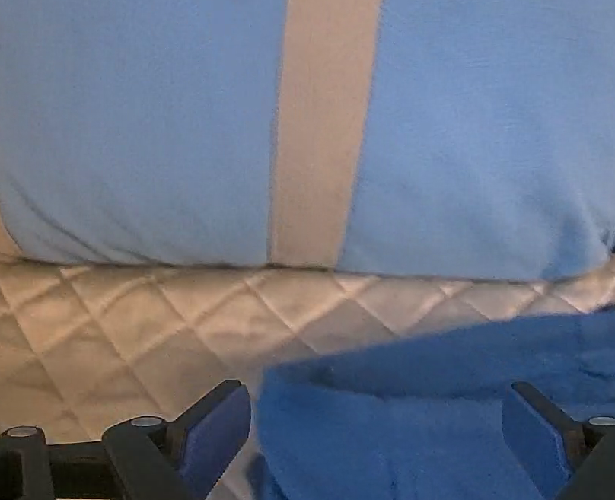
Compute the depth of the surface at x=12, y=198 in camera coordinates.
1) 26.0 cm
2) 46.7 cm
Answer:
1)
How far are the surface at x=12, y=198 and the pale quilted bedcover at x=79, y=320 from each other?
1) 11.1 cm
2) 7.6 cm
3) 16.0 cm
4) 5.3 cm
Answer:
2)
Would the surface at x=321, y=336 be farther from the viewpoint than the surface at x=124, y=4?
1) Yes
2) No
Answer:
1)
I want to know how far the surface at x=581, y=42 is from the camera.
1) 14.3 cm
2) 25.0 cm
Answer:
2)
